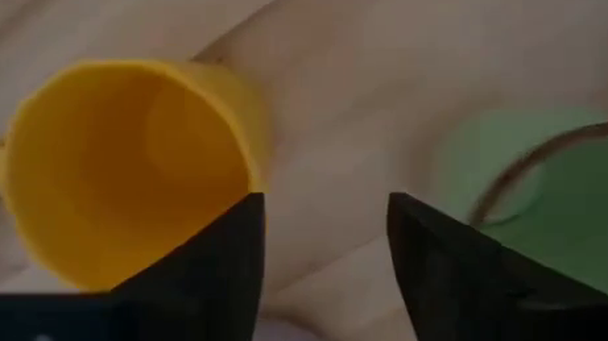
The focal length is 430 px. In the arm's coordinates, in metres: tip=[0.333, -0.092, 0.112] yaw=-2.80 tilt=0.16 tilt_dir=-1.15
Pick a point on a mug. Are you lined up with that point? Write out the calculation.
Mug: at (129, 156)
Going straight down, the gripper lands at: (316, 132)
Error right in the picture ≈ -0.092 m
Error up in the picture ≈ -0.009 m
Picture right, in the arm's axes = (cos(yaw), sin(yaw)) = (cos(-2.80), sin(-2.80)) = (-0.942, -0.335)
Picture up, in the arm's axes = (-sin(yaw), cos(yaw)) = (0.335, -0.942)
Move = error right × picture right + error up × picture up = -0.092 × (-0.942, -0.335) + (-0.009) × (0.335, -0.942) = (0.084, 0.039) m
Target = tip + move = (0.333, -0.092) + (0.084, 0.039) = (0.417, -0.053) m
Distance to move = √(0.084² + 0.039²) = 0.093 m
Lined up (within 0.02 m)? 0.093 ≥ 0.02, so no
